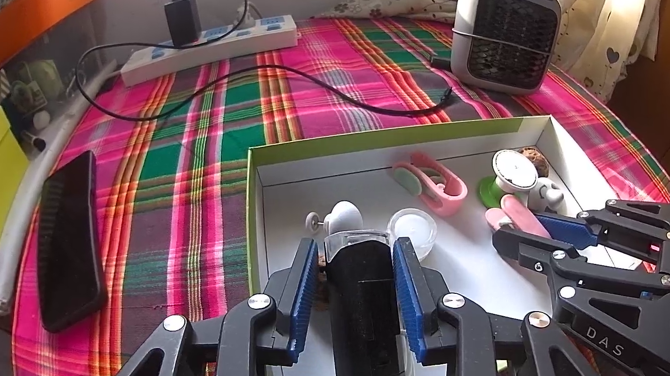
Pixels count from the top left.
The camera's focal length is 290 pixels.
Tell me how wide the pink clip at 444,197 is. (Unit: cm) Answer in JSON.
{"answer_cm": 2.7}
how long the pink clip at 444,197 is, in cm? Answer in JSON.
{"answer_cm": 4.4}
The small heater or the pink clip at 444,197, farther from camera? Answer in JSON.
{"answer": "small heater"}
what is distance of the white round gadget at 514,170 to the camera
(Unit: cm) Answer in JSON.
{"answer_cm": 16.1}
